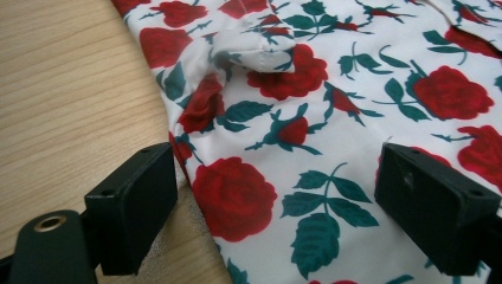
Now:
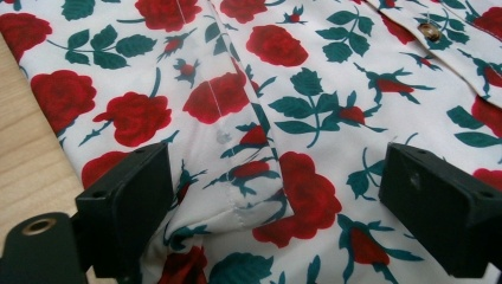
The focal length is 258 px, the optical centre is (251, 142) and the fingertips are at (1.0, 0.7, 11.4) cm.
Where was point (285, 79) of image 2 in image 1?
[297, 5]
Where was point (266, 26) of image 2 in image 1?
out of view
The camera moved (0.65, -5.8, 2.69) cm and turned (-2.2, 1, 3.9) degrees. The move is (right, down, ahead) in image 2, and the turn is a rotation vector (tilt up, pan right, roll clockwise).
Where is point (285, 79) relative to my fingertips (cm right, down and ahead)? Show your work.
Same point in image 1: (297, 5)
Lens distortion: small
Corrected for the turn = (297, 5) rotated by (2.2, -1, -3.9) degrees = (283, -10)
Disparity in y = -10 - 79 = -89 px
Pixels from centre = -10 - 142 = -152 px
Depth = (focal length * move down - pixels from centre * move ahead) / disparity = (258 * (-5.8) - (-152) * 2.69) / (-89) = (-1496.4 - (-408.88)) / (-89) = -1087.52 / (-89) = 12.2 cm
Right of the camera = (x - centre x) * depth / focal length = (285 - 251) * 12.2 / 258 = 1.6 cm
Down from the camera = (y - centre y) * depth / focal length = (79 - 142) * 12.2 / 258 = -3.0 cm
From the fingertips = (right, down, depth) - fingertips = (1.6, -3.0, 12.2) - (1.0, 0.7, 11.4) = (0.6, -3.7, 0.8) cm
Is that point where the fingertips would close? no
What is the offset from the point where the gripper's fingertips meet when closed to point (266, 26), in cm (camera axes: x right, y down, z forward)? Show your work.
Same point in image 1: out of view, so can't triangulate
Depth ≈ 13.7 cm
Right of the camera = (x - centre x) * depth / focal length = (266 - 251) * 13.7 / 258 = 0.8 cm
Down from the camera = (y - centre y) * depth / focal length = (26 - 142) * 13.7 / 258 = -6.2 cm
From the fingertips = (right, down, depth) - fingertips = (0.8, -6.2, 13.7) - (1.0, 0.7, 11.4) = (-0.2, -6.9, 2.3) cm
Is that point where the fingertips would close? no
